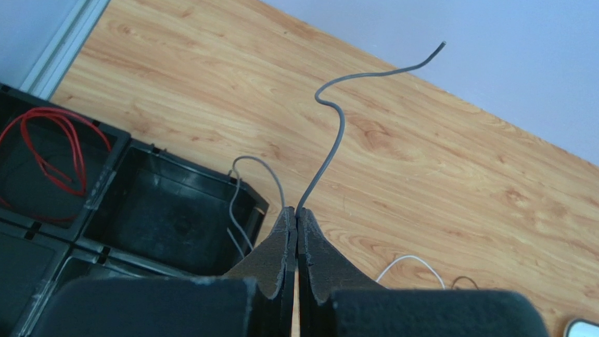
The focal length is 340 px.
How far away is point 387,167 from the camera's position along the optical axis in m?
0.550

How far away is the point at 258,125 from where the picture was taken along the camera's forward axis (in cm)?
49.7

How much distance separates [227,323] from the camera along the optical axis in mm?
30

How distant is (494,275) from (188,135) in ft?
1.770

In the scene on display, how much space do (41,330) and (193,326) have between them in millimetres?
14

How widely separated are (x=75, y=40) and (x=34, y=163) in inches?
7.19

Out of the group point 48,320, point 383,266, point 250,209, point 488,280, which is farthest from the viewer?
point 488,280

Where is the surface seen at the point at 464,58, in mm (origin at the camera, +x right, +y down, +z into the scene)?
(272, -182, 557)

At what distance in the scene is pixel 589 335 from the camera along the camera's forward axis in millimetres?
583

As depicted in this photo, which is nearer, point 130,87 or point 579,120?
point 130,87

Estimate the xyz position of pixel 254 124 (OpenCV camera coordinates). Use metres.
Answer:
(-0.066, -0.064, 0.495)

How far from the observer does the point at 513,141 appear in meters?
0.664

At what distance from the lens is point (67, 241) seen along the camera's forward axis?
310 millimetres

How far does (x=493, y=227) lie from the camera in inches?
23.15

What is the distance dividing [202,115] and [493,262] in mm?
530

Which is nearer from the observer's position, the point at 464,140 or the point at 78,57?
the point at 78,57

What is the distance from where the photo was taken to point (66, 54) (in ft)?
1.472
